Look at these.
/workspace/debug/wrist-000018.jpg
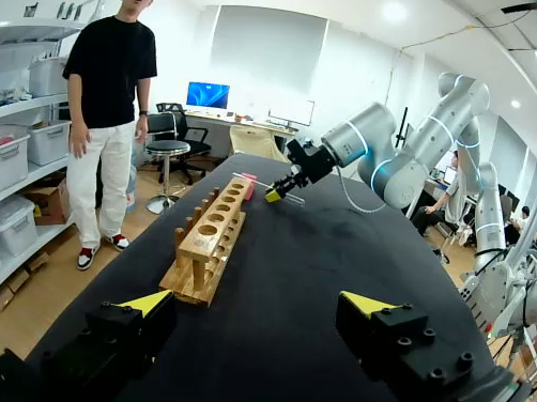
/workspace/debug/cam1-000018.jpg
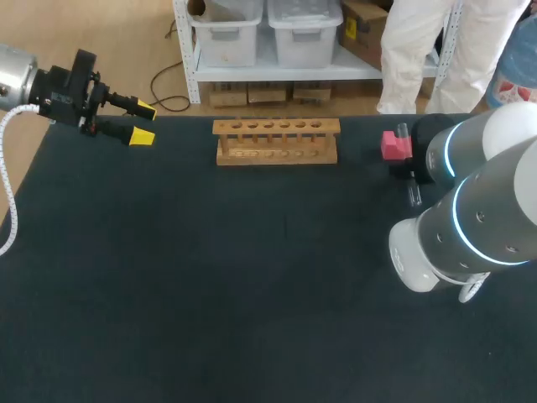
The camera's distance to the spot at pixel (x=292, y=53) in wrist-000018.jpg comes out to 245.9 centimetres.
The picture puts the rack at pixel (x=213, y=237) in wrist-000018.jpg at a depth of 24.3 centimetres.
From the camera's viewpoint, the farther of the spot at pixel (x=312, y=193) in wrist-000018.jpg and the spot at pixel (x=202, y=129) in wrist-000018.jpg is the spot at pixel (x=202, y=129) in wrist-000018.jpg.
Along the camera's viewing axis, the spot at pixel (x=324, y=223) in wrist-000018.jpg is 52.9 centimetres out.
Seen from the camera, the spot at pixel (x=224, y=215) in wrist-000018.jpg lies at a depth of 29.2 centimetres.
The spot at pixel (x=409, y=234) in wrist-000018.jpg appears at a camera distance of 58.7 centimetres.
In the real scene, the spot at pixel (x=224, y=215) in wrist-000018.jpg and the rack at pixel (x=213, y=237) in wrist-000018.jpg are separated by 5.4 centimetres, point to point.
